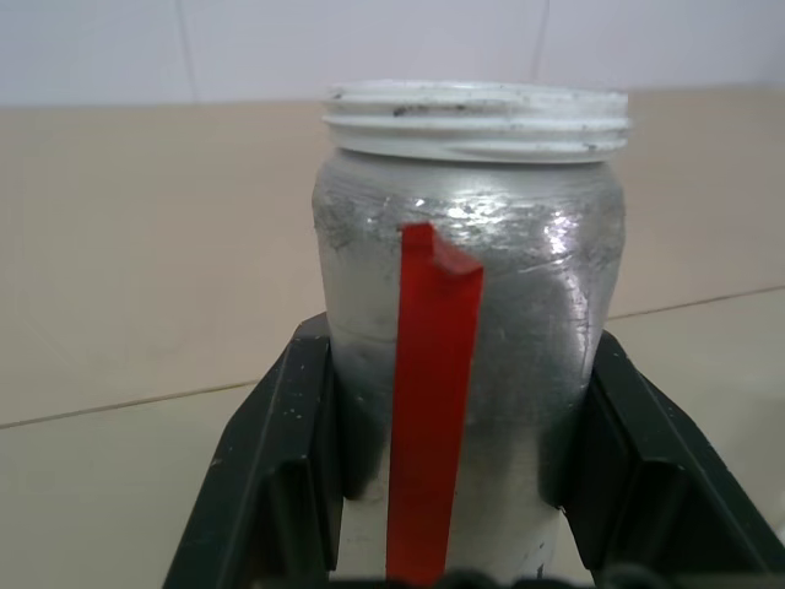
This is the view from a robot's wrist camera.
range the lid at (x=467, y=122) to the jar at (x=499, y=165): 0.6 centimetres.
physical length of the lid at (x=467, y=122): 4.0 centimetres.
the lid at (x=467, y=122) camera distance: 5.5 centimetres.
